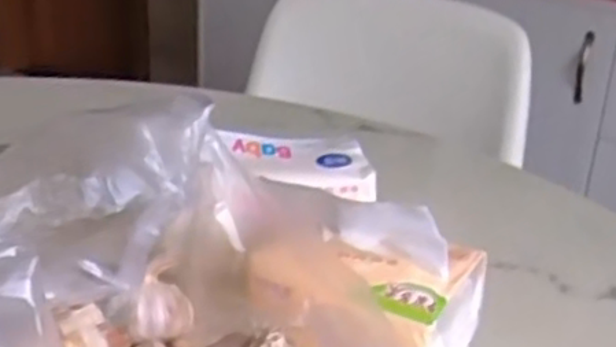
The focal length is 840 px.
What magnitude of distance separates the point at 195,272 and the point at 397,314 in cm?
12.3

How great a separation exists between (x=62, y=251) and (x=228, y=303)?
9.8 cm

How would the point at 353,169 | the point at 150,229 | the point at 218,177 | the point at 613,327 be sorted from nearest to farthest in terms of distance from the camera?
the point at 150,229 → the point at 218,177 → the point at 353,169 → the point at 613,327

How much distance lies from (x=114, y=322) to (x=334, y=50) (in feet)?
3.070

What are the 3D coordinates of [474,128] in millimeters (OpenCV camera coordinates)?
(250, -68, 1250)

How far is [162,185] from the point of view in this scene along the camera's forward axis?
15.20 inches

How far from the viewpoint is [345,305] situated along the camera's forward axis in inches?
17.38

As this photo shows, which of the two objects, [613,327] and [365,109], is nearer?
[613,327]

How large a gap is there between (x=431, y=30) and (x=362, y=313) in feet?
2.979

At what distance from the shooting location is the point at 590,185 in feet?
5.494

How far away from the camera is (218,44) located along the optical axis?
2.275 metres

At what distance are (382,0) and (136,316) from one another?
92.5 cm

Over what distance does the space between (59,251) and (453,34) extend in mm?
916

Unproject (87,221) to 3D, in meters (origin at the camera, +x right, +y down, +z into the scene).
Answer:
(-0.114, 0.025, 0.454)

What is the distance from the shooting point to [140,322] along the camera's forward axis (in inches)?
19.51

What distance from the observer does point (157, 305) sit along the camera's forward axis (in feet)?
1.646

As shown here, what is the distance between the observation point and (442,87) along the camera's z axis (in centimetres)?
127.9

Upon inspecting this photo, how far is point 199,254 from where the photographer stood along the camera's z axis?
49.2 centimetres

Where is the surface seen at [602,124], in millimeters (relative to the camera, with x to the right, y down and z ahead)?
(585, -99, 1624)

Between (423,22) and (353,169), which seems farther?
(423,22)

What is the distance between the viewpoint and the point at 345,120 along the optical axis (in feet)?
3.427

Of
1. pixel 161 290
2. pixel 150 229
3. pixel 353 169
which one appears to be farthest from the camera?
pixel 353 169

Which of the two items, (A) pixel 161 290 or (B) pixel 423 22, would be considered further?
(B) pixel 423 22
